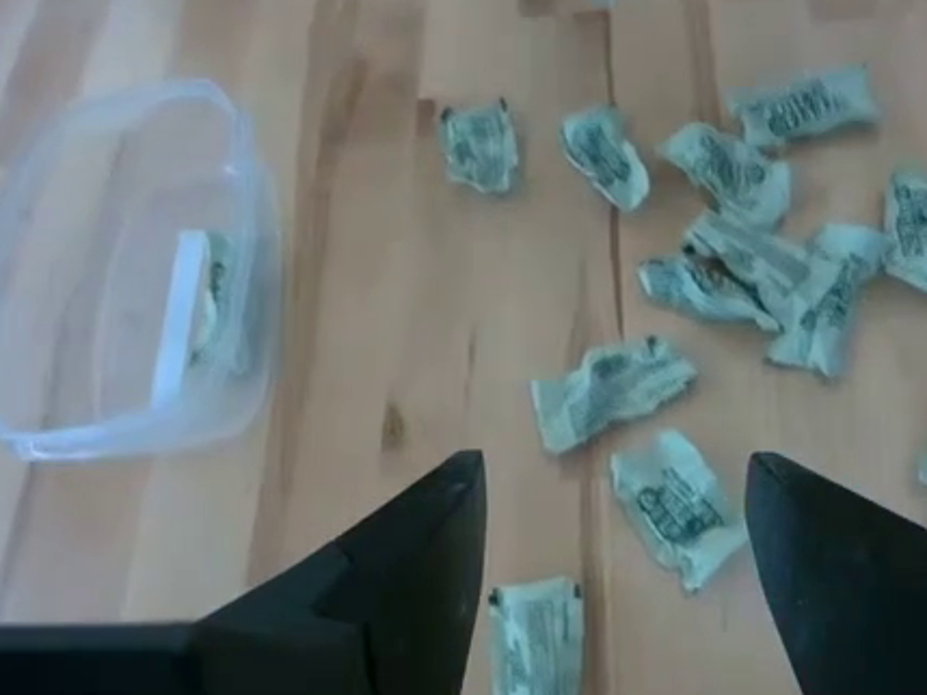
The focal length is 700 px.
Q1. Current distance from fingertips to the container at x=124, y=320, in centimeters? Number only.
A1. 26

